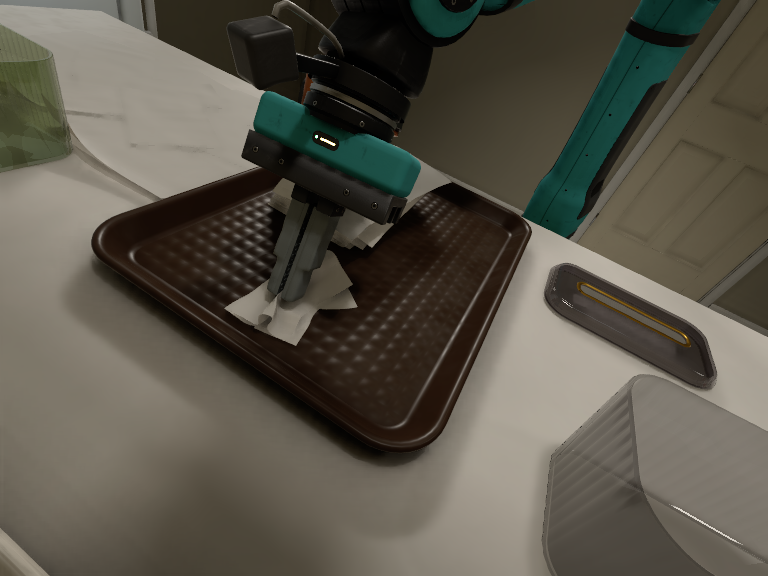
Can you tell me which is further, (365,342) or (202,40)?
(202,40)

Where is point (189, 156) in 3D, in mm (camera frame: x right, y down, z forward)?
(-227, -153, 437)

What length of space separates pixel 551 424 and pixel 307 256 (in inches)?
8.99

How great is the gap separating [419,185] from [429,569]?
0.345m

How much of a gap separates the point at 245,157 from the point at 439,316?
0.208 metres

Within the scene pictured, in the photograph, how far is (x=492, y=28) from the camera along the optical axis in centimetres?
212.2

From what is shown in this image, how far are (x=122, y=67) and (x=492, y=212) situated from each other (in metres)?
0.605

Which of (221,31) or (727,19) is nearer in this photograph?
(727,19)

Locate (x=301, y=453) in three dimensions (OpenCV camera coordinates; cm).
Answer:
(-5.0, 10.0, 22.6)

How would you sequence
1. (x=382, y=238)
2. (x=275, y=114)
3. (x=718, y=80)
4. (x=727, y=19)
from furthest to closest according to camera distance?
(x=718, y=80) → (x=727, y=19) → (x=382, y=238) → (x=275, y=114)

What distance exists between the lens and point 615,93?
23.50 inches

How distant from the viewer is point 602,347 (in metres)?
0.384

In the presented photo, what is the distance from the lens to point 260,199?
40.9 centimetres

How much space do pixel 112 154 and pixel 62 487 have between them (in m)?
0.347

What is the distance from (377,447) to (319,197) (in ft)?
0.586

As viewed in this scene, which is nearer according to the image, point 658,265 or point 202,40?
point 202,40

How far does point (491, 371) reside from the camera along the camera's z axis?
12.49 inches

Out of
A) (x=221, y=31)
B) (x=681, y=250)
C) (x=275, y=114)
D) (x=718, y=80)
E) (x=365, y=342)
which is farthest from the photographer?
(x=681, y=250)

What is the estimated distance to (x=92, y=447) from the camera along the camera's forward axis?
199 mm

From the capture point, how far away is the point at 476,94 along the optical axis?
232.4 centimetres

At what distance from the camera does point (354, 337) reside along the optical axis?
0.300 metres

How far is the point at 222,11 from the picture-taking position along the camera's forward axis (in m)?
2.014

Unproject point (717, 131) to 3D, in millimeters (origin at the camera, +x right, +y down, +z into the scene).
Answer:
(1694, -795, 1901)
